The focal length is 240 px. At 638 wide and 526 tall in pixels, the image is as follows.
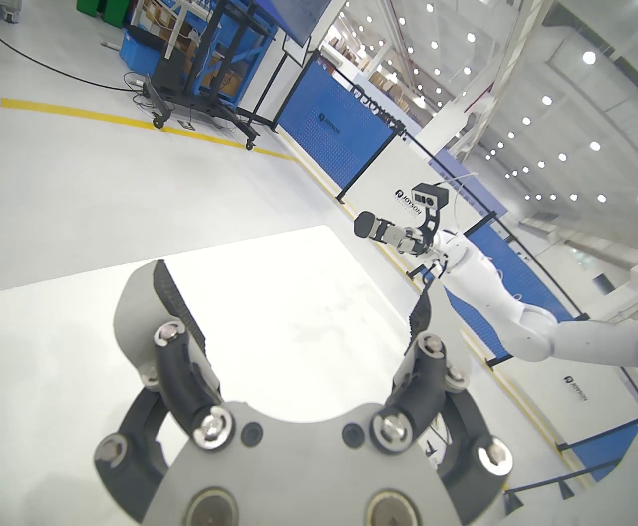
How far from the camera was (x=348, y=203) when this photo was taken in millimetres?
3372

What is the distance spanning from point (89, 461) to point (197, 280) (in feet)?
0.81

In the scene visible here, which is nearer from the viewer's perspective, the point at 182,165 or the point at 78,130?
the point at 78,130

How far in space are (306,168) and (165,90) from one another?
2.04 metres

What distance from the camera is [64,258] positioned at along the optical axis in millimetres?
809

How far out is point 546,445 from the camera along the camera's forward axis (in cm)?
245.3

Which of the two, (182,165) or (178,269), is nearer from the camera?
(178,269)

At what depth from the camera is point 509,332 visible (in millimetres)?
556

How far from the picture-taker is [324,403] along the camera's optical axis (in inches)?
15.61

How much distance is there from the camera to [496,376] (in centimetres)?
279.6

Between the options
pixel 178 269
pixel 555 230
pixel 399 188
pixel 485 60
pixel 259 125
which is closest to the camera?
pixel 178 269

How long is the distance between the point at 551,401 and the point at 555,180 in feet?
16.01

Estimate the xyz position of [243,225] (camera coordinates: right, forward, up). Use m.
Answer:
(-0.417, 1.632, 0.287)

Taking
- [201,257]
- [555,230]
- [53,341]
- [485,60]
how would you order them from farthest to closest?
[555,230]
[485,60]
[201,257]
[53,341]

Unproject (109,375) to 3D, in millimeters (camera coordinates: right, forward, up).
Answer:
(-203, 236, -113)

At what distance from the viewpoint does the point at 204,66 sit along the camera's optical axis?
203.8cm

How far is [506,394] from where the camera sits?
2.65 meters

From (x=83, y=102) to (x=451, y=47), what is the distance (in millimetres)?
6127

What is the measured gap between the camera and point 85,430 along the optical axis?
0.648ft

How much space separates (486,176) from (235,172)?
6402 mm

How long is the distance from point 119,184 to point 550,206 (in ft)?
25.79

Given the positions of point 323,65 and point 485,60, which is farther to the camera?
point 485,60

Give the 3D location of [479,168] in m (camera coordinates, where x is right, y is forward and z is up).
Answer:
(4.300, 5.673, 2.435)
